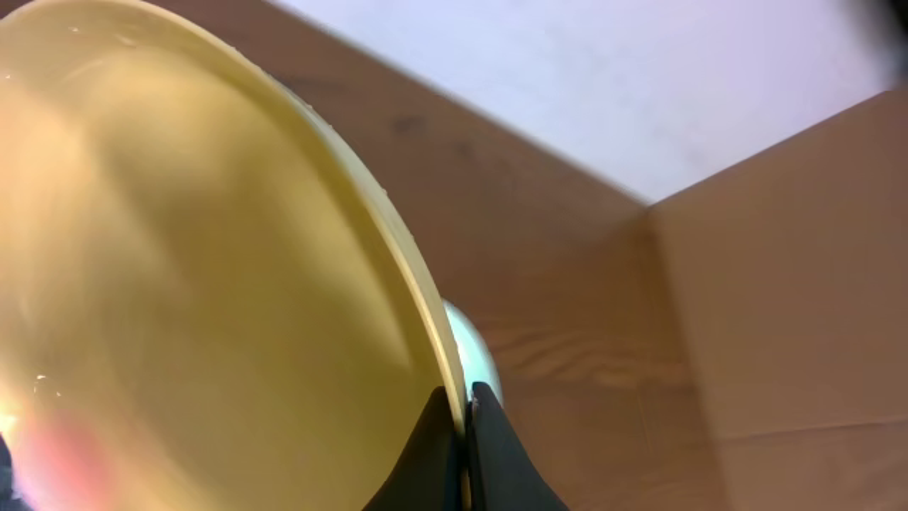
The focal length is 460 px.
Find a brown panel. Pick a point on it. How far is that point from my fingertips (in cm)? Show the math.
Where the fingertips would meet: at (448, 422), depth ≈ 9.5 cm
Brown panel: at (795, 286), depth ≈ 64.0 cm
Forward = object depth − fingertip depth = 64.0 − 9.5 = 54.5 cm
Right of the fingertips ≈ 48.5 cm
Down from the fingertips ≈ 1.1 cm
Distance = √(forward² + right² + down²) = √(54.5² + 48.5² + 1.1²) = 73.0 cm
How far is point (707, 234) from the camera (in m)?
0.753
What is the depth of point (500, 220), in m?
0.579
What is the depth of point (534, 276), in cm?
57.8
